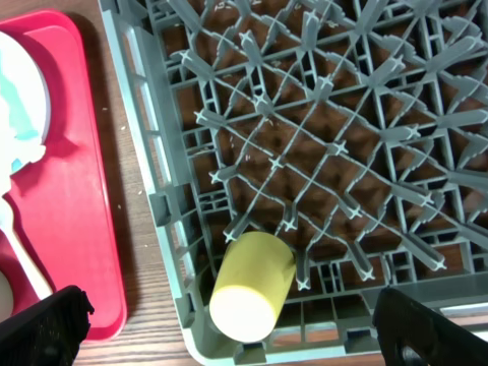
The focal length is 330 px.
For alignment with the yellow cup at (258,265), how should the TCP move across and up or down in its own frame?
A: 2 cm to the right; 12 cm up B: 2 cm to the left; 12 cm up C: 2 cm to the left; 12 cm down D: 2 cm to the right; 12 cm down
D
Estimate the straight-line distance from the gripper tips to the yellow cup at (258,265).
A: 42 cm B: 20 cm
B
